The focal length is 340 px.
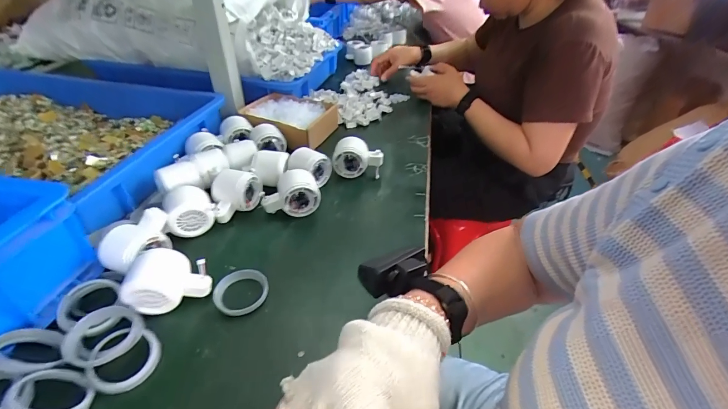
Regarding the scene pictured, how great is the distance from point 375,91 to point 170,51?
511 mm

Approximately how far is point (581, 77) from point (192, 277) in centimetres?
78.9

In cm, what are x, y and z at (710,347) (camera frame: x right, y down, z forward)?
(16.8, 6.9, 16.4)

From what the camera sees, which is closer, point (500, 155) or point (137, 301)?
point (137, 301)

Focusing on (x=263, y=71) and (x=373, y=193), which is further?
(x=263, y=71)

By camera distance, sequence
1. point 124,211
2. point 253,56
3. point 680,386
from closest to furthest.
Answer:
point 680,386 < point 124,211 < point 253,56

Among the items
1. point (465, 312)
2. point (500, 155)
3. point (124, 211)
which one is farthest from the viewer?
point (500, 155)

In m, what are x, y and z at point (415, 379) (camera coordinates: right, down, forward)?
(0.034, 0.116, 0.225)

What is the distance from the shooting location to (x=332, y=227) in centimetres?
52.5

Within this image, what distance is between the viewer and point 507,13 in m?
0.86

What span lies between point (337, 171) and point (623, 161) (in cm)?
236.2

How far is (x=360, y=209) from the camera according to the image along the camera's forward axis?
1.794 feet

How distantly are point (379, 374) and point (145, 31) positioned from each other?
0.89 meters

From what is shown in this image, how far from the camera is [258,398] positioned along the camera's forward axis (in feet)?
1.03

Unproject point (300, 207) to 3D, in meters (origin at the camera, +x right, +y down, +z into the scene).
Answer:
(-0.095, 0.005, 0.508)

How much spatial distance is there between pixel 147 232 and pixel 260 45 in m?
0.53

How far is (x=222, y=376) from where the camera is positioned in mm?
329

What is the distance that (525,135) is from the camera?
0.77 metres

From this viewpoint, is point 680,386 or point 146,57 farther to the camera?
point 146,57

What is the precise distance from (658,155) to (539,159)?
0.57 metres

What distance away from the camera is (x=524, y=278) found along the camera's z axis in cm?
34.2

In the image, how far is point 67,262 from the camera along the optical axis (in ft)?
1.27

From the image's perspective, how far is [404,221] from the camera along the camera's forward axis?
0.53m
